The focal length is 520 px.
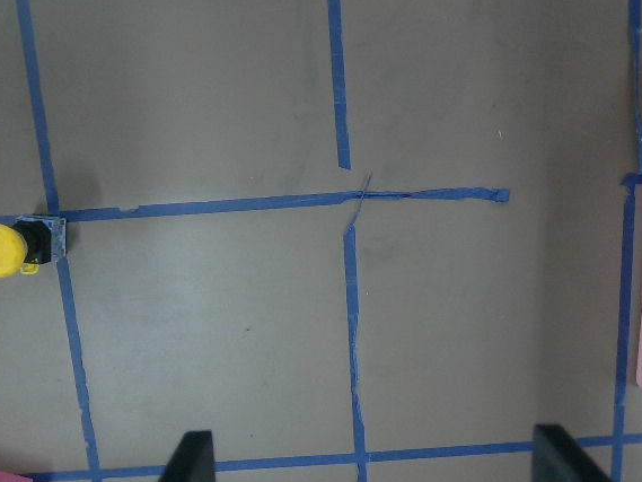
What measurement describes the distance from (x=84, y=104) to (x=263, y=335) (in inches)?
9.41

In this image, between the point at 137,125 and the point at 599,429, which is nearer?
the point at 137,125

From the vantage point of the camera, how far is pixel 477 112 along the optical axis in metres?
0.423

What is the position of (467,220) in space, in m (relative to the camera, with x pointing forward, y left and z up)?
(0.438, -0.123, 0.017)

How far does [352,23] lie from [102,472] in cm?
44.8

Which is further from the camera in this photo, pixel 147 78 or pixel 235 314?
pixel 235 314

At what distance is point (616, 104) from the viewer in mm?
421

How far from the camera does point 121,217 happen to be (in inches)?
17.27

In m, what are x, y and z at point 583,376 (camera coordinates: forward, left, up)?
(0.461, -0.235, -0.121)

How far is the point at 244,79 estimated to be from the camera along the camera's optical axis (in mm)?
419

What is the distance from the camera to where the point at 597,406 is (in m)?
0.465

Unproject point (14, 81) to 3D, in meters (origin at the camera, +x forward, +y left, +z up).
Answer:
(0.421, 0.244, 0.126)

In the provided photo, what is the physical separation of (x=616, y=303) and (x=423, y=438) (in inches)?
8.16

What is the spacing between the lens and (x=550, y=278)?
1.462 ft

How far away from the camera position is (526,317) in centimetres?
45.2

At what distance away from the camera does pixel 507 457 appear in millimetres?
474

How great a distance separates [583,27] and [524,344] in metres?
0.265

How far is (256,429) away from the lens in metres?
0.470

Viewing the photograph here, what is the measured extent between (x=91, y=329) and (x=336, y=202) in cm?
23.8

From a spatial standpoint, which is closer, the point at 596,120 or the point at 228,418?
the point at 596,120

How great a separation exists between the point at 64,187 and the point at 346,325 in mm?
262
